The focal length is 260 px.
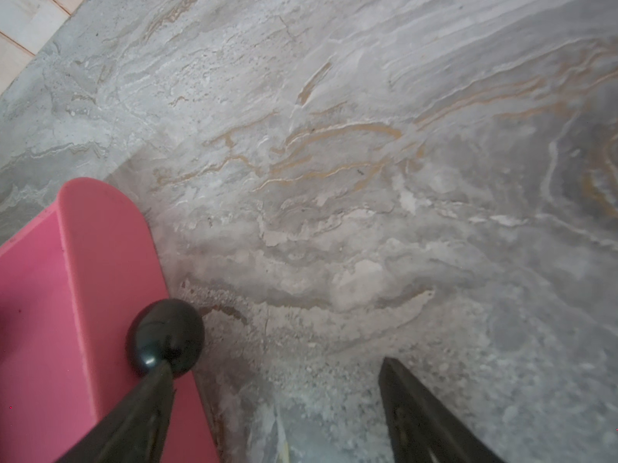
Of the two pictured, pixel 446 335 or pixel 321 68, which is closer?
pixel 446 335

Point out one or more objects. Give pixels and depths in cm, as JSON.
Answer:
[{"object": "pink drawer", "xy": [23, 321], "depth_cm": 15.4}]

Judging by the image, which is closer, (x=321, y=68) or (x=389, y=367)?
(x=389, y=367)

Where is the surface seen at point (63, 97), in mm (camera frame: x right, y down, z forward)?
(-223, -114, 208)

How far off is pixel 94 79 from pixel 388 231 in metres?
0.260

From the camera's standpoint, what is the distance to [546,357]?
0.093 meters

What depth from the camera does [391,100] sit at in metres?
0.122

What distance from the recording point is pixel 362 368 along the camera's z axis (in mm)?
106

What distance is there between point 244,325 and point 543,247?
0.120 meters

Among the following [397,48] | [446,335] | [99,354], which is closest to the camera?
[99,354]

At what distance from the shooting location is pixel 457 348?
0.326 ft

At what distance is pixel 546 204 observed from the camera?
0.100 meters

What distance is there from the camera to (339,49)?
0.438 ft

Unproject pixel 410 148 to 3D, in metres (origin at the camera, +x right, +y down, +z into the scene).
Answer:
(0.042, -0.033, 0.116)

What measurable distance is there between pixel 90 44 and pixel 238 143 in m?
0.200

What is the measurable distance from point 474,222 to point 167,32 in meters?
0.224

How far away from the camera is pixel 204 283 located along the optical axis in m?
0.134

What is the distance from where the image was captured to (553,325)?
9.4 cm
